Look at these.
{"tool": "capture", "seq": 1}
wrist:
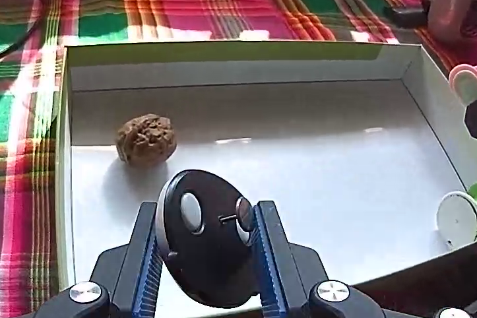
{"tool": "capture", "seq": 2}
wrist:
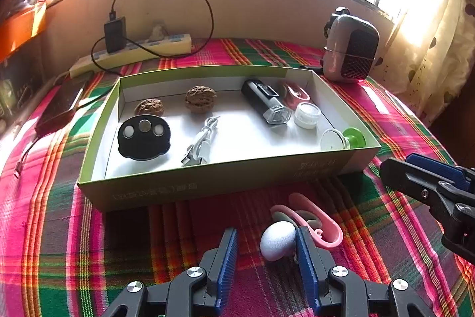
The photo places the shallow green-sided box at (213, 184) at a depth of 0.13 m.
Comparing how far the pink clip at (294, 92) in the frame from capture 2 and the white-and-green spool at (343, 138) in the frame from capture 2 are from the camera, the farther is the pink clip.
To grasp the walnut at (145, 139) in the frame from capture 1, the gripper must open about 0.03 m.
